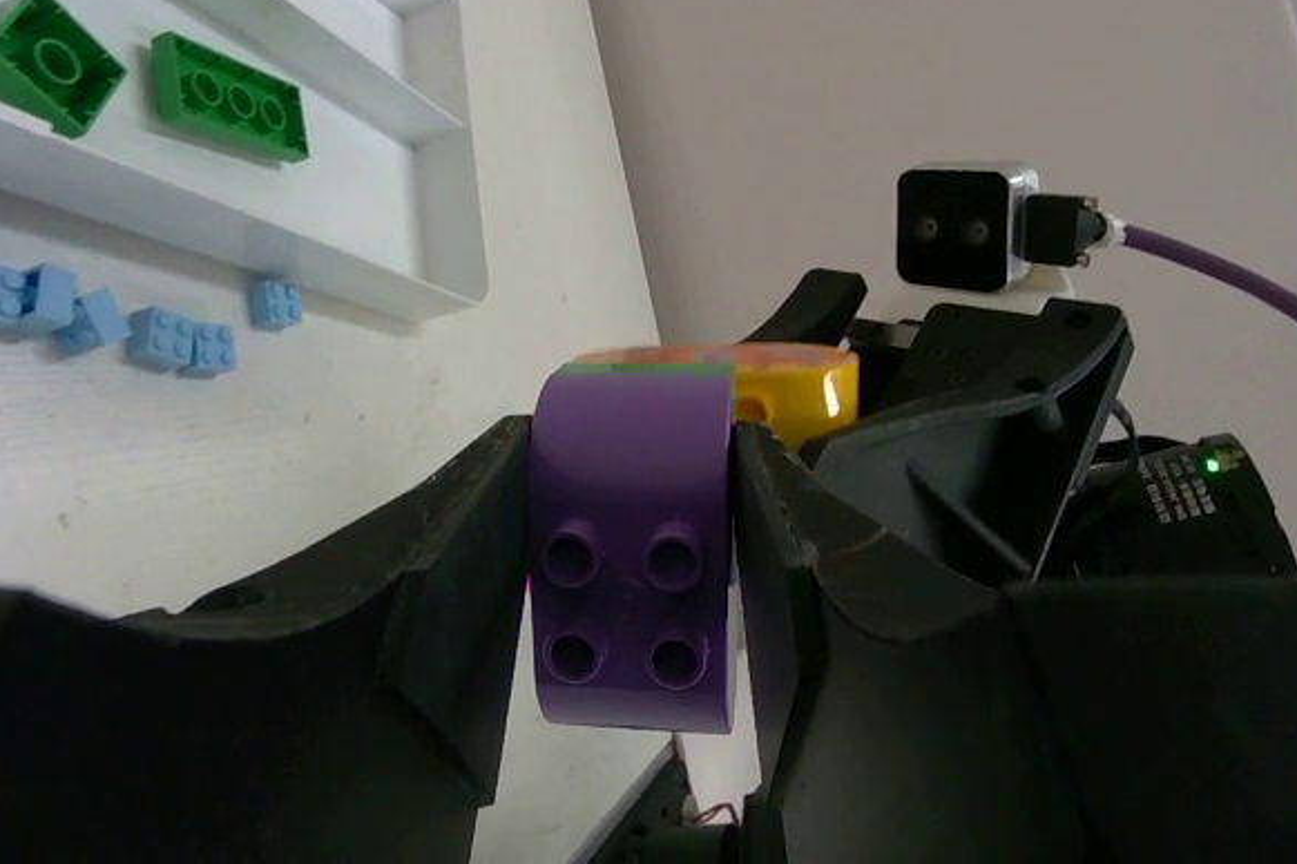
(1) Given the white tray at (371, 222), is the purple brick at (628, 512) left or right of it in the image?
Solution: right
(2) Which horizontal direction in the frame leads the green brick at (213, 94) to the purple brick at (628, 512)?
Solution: right
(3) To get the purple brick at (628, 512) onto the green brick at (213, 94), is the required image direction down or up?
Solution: up
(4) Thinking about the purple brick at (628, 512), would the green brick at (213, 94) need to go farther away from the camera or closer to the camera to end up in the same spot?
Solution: closer
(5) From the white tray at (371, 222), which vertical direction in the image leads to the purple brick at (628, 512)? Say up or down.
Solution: down
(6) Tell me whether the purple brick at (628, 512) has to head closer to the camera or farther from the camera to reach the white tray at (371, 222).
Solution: farther
